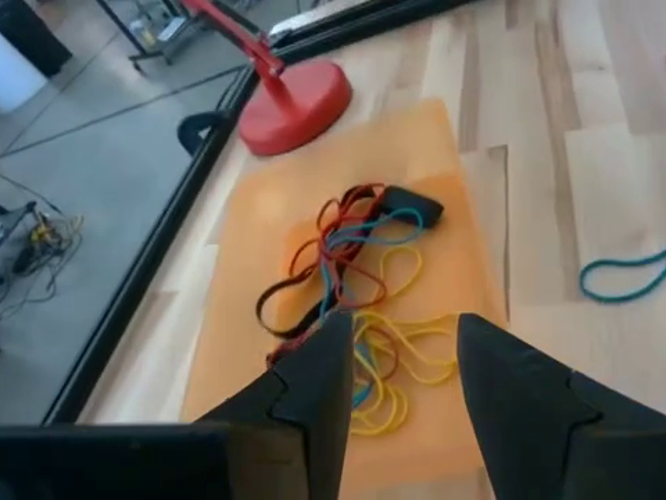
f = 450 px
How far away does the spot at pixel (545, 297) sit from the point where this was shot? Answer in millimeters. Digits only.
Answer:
265
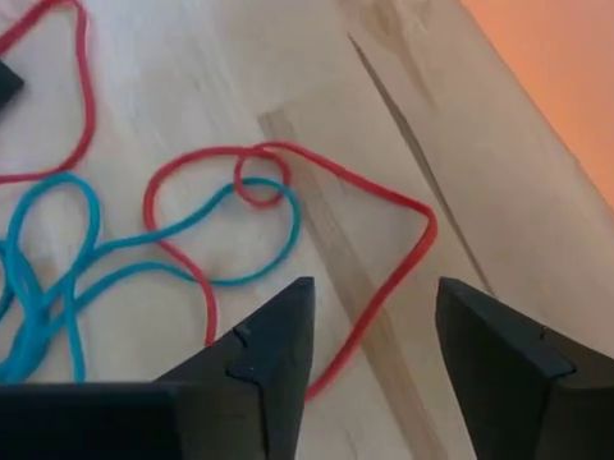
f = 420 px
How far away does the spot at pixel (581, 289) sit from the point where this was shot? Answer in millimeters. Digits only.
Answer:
122
